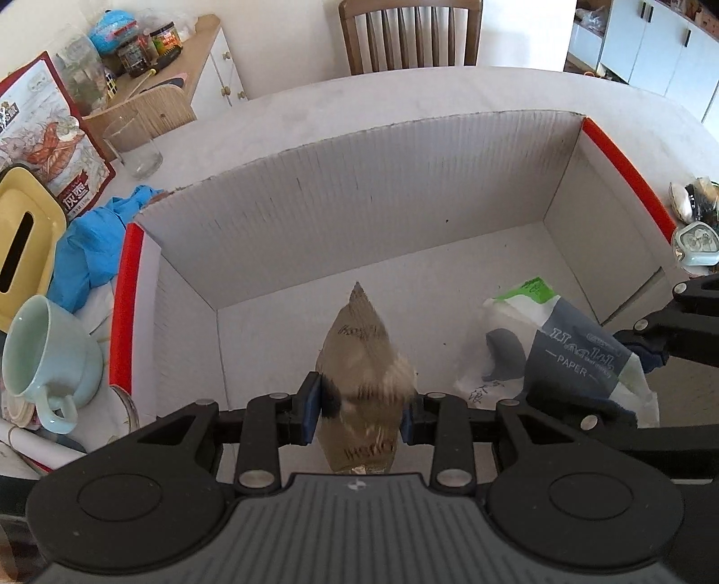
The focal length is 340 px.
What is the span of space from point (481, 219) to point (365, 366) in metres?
0.167

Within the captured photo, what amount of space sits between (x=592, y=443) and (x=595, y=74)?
3076mm

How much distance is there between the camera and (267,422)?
0.287 ft

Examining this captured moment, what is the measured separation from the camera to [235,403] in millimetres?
210

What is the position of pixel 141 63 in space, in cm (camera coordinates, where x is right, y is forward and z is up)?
(-49.6, 51.1, 54.5)

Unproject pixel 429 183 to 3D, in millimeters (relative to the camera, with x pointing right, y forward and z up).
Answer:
(45, 192, 70)

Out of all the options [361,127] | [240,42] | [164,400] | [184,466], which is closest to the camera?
[184,466]

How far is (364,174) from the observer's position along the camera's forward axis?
17.6 centimetres

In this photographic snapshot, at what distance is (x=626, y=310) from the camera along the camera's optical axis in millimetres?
169

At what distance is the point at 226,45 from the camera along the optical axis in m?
0.708

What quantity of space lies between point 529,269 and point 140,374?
25.7 cm

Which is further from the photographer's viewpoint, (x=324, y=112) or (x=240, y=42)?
(x=240, y=42)

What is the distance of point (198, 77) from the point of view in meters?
0.447

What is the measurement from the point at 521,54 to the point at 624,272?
1323 millimetres

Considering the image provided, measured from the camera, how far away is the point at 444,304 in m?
0.228

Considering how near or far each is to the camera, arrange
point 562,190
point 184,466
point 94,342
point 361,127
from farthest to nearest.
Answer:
1. point 361,127
2. point 94,342
3. point 562,190
4. point 184,466

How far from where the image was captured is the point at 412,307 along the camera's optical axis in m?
0.230

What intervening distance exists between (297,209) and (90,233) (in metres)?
0.228

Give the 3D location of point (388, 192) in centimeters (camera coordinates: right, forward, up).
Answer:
(1.9, 19.2, 6.3)

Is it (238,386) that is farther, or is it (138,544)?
(238,386)

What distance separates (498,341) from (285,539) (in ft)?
0.452

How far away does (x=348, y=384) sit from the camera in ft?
0.390

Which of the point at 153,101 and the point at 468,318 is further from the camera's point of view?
the point at 153,101
